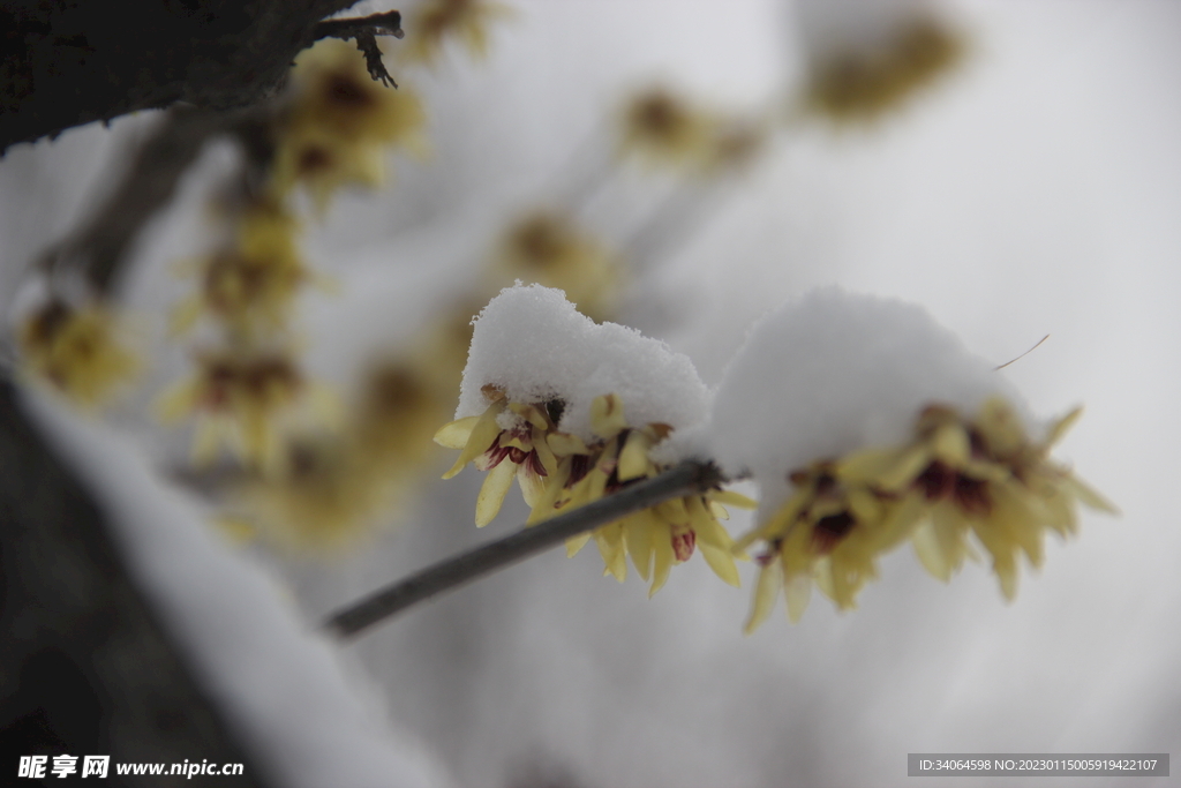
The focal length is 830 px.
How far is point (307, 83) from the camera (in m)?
0.098
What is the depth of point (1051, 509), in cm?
3.3
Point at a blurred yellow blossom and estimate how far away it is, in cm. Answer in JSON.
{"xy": [245, 404], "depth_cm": 12.1}
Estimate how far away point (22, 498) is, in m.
0.036
